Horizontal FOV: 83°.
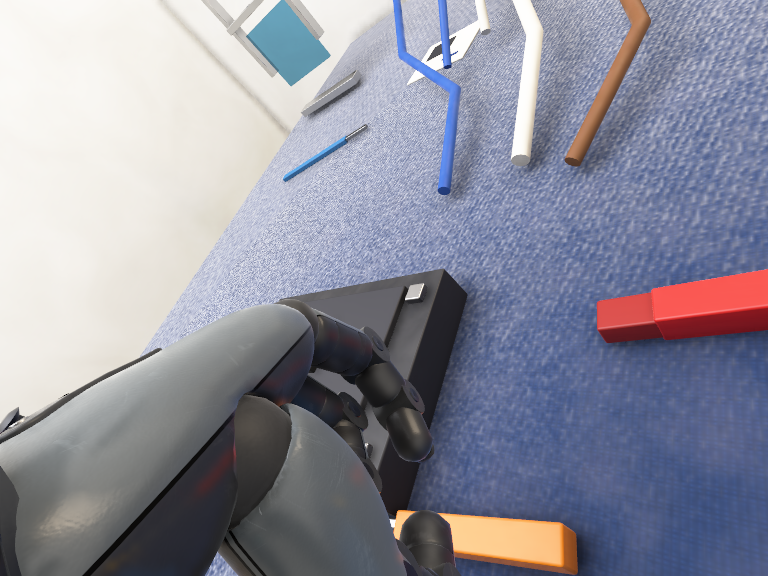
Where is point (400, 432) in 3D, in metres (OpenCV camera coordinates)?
(0.006, 0.054, 0.164)

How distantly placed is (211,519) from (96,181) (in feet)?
6.05

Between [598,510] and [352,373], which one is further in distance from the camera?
[598,510]

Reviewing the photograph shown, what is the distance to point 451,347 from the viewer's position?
15.83 inches

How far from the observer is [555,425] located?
0.30 meters

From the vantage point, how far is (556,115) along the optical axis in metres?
0.52

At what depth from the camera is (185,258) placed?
1.75 m

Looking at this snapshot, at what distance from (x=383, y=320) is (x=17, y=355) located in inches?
58.58

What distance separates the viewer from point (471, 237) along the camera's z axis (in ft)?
1.59

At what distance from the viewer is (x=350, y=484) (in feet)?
0.28

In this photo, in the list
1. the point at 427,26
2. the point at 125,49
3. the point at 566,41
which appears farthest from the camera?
the point at 125,49

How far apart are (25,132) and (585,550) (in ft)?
6.12

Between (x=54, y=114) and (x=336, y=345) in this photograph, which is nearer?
(x=336, y=345)

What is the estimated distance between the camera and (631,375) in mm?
289

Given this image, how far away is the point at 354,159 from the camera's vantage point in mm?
871

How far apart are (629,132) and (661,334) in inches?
9.26

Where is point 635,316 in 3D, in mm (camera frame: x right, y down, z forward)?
(165, 19, 286)

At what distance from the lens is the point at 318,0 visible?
61.58 inches

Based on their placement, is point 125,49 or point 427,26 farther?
point 125,49

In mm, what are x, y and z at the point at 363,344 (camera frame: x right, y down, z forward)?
(-8, 21, 163)

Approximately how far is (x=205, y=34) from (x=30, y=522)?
2.24 meters

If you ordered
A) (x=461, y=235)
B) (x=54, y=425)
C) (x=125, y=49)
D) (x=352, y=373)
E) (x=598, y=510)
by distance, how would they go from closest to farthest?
(x=54, y=425), (x=352, y=373), (x=598, y=510), (x=461, y=235), (x=125, y=49)

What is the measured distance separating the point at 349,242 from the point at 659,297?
18.03 inches
